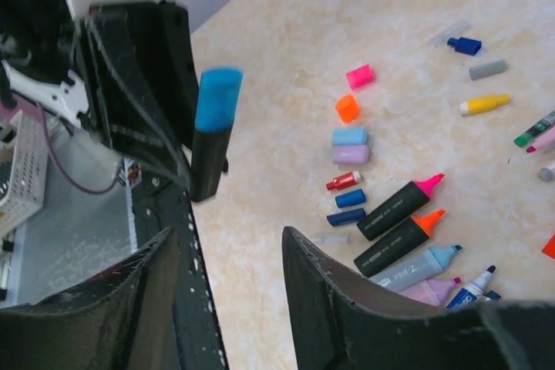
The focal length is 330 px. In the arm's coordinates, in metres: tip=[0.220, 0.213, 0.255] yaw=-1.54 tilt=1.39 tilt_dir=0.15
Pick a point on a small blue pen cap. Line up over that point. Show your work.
Small blue pen cap: at (220, 84)
Spot straight below the gripper: (360, 305)
Error right in the picture ≈ -0.002 m
Error up in the picture ≈ 0.082 m
Picture right, in the arm's axes = (cos(yaw), sin(yaw)) = (cos(-1.54), sin(-1.54)) = (0.031, -1.000)
Picture up, in the arm's axes = (-sin(yaw), cos(yaw)) = (1.000, 0.031)
Move = error right × picture right + error up × picture up = -0.002 × (0.031, -1.000) + 0.082 × (1.000, 0.031) = (0.082, 0.005) m
Target = tip + move = (0.220, 0.213) + (0.082, 0.005) = (0.302, 0.218) m
Distance to move = √(0.082² + 0.005²) = 0.082 m
Already lined up (within 0.02 m)? 0.082 ≥ 0.02, so no
